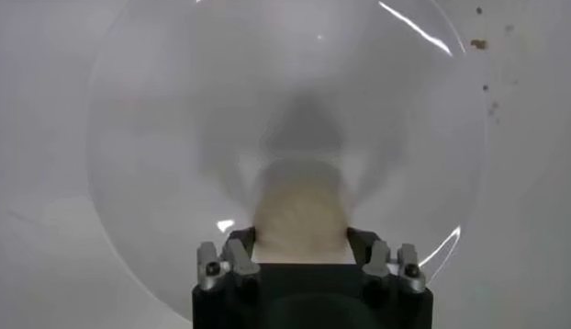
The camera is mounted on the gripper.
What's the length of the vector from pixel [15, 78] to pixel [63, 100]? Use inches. Around 1.6in, point to point.
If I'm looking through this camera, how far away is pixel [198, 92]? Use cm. It's about 24.3cm away.
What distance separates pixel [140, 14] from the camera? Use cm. It's roughly 24.0cm from the lens.
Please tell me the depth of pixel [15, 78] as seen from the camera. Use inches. That's 9.5in.
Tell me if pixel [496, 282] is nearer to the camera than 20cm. nope
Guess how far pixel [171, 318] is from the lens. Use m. The depth is 0.252m.
